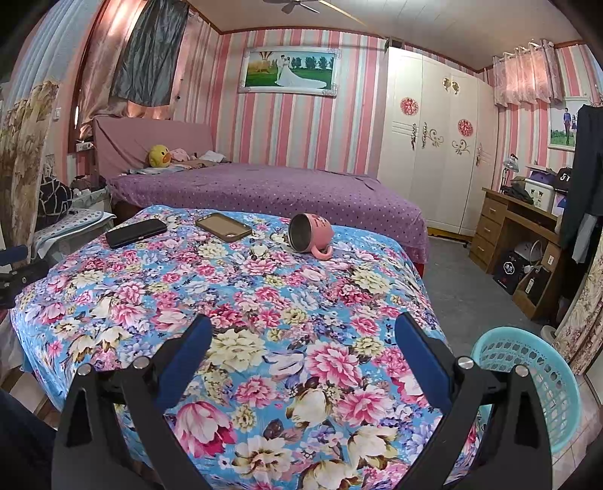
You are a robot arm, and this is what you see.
**Question:** Need depth of the surface at column 239, row 114 from the camera.
**Answer:** 2.70 m

**Question:** Need depth of the surface at column 316, row 190 from the camera.
**Answer:** 1.19 m

**Question:** Need depth of the surface at column 189, row 133 from the camera.
**Answer:** 2.29 m

**Question:** Need depth of the surface at column 433, row 133 from the camera.
**Answer:** 2.02 m

**Question:** Need depth of the surface at column 132, row 167 from the camera.
**Answer:** 1.48 m

**Question:** Need depth of the surface at column 219, row 354 from the camera.
**Answer:** 0.21 m

**Question:** From this vantage point, how far off is the surface at column 377, row 159?
**Answer:** 2.29 m

**Question:** How far is it from the surface at column 316, row 190 over to the surface at column 377, row 159?
**Answer:** 1.48 m

